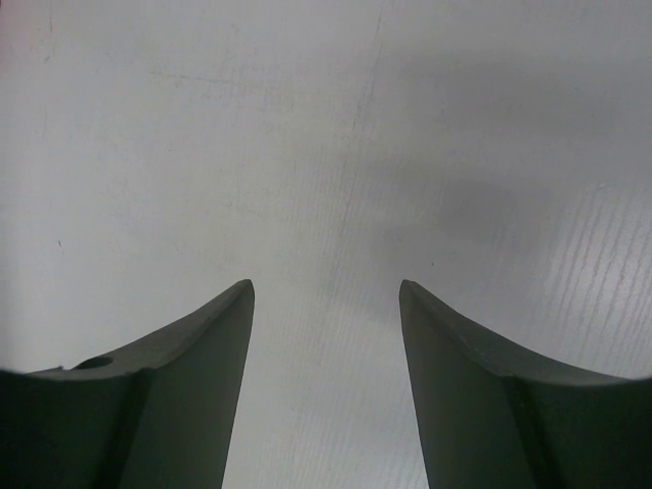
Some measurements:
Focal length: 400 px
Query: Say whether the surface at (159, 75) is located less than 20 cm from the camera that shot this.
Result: no
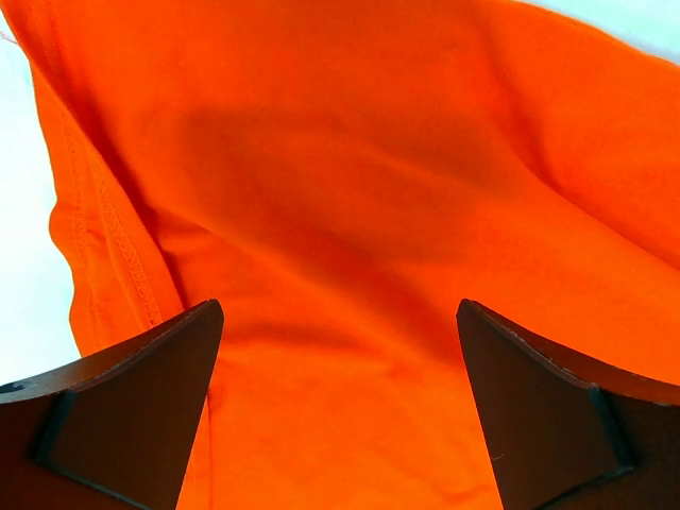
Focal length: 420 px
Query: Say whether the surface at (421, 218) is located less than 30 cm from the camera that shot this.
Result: yes
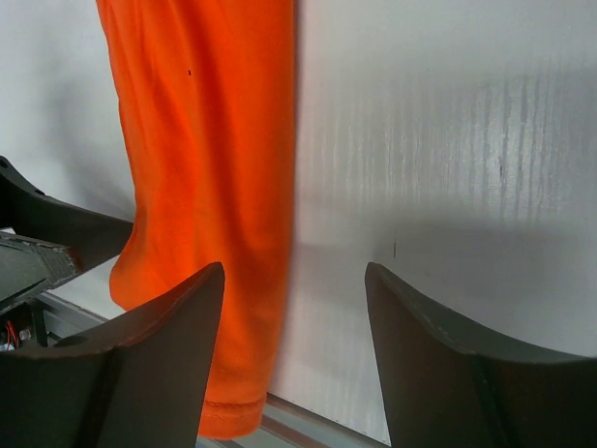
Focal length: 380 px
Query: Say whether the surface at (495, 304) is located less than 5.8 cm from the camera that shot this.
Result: no
